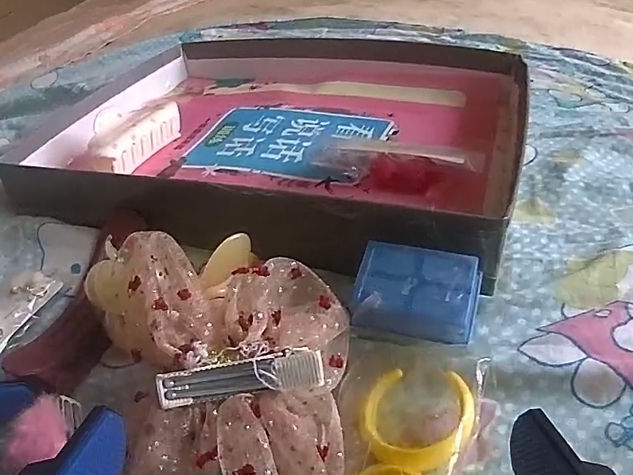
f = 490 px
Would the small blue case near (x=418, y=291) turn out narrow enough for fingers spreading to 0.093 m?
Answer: yes
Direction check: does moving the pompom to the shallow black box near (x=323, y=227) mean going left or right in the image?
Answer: right
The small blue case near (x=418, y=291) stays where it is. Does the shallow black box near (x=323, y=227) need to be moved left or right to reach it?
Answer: right
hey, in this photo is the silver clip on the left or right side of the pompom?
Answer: right
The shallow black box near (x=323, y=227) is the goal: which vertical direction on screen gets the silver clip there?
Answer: up
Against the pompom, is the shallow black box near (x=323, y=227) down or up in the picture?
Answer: up
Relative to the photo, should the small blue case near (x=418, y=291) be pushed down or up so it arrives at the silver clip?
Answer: down
